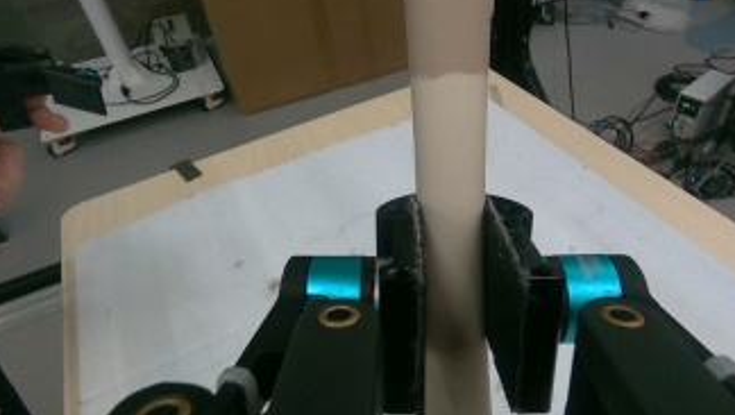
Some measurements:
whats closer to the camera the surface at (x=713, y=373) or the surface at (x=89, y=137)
The surface at (x=713, y=373)

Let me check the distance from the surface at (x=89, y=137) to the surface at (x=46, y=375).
Approximately 110 centimetres

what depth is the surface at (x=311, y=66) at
Approximately 197 centimetres

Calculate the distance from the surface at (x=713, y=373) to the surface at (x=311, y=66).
Approximately 201 centimetres

